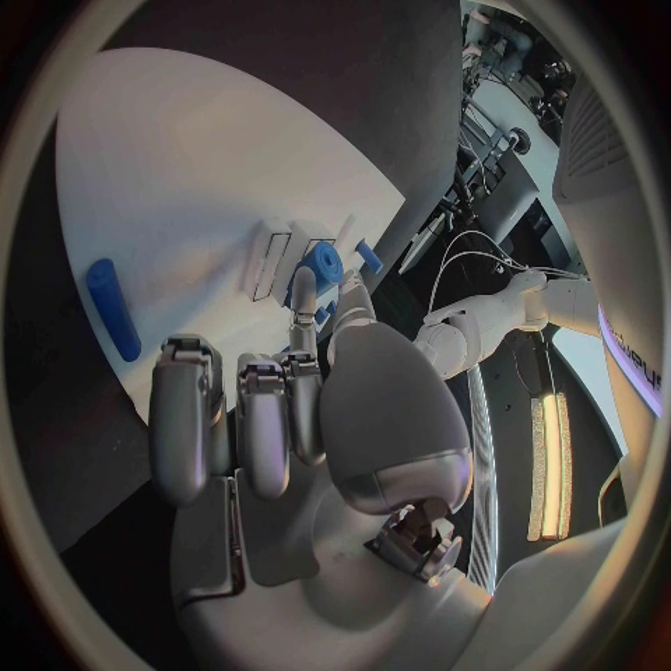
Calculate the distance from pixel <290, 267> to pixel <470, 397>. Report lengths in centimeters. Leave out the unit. 310.8
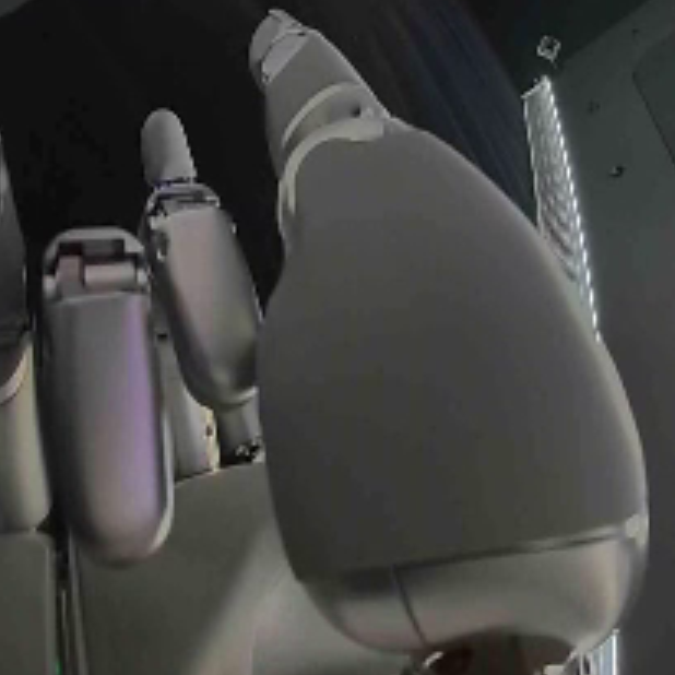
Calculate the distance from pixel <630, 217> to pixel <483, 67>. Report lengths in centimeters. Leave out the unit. 108.2
